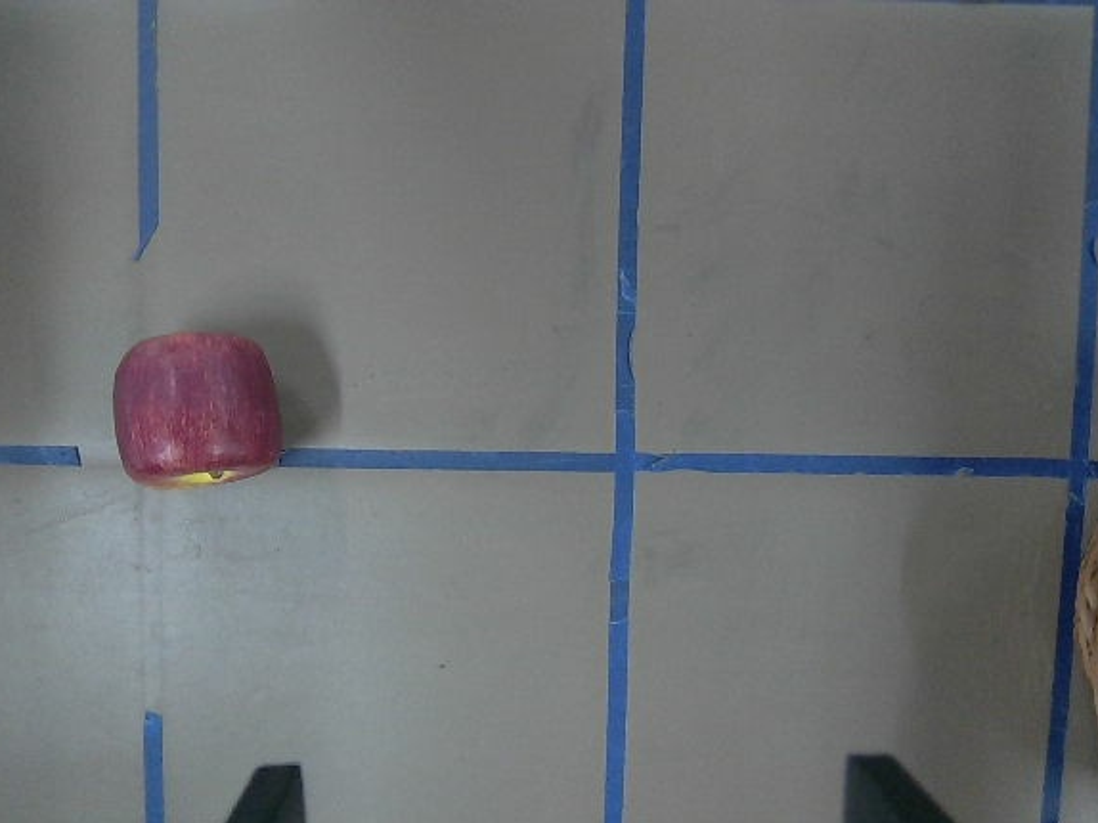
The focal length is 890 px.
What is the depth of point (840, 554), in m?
0.47
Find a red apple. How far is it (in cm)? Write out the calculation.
Pixel: (196, 397)
Edge pixels: (116, 417), (275, 399)
Apparent size = √((275 − 116)² + (417 − 399)²) = 160 px
True size ≈ 7.1 cm
Depth = focal length × true size / apparent size = 890 × 7.1 / 160 = 39.5 cm
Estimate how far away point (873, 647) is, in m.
0.47
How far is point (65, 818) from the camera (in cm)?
47.7
